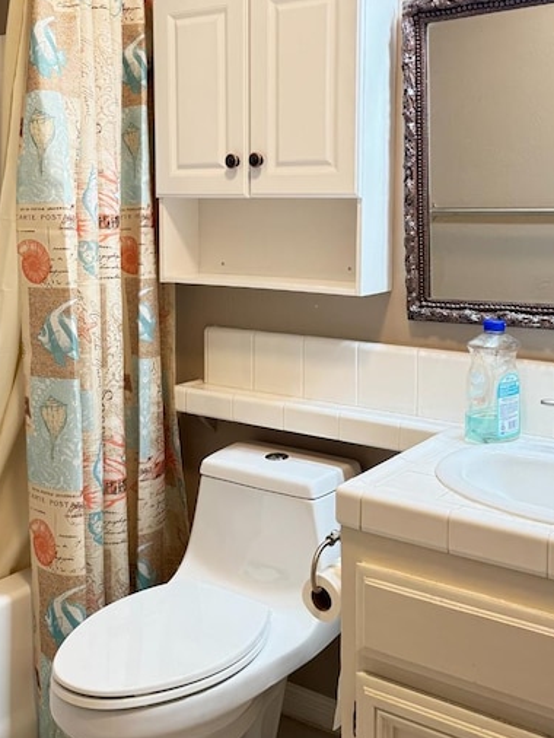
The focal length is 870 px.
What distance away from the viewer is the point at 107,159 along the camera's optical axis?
199 cm

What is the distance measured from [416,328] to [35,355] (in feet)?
2.82

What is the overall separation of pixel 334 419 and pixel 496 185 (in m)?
0.63

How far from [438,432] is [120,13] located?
1.22m

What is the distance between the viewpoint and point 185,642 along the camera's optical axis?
1.71 meters

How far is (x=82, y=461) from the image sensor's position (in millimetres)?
1993

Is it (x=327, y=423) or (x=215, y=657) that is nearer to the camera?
(x=215, y=657)

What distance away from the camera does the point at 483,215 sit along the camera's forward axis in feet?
5.93

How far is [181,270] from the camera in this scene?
2.19m

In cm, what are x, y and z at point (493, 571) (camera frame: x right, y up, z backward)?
(32, -30, -133)

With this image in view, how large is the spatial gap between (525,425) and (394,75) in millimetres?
805

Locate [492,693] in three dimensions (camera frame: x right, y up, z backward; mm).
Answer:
(318, -475, -1349)

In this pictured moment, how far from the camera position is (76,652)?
5.49 feet

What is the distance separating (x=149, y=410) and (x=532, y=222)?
1025 millimetres

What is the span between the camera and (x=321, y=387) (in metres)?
2.09

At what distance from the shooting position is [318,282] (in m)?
2.00

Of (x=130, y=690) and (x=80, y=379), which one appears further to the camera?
(x=80, y=379)

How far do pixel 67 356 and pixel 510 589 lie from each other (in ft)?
3.51

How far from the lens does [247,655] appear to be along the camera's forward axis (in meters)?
1.69

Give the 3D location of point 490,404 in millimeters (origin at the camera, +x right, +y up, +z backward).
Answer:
(420, -68, -1728)

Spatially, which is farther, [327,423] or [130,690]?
[327,423]
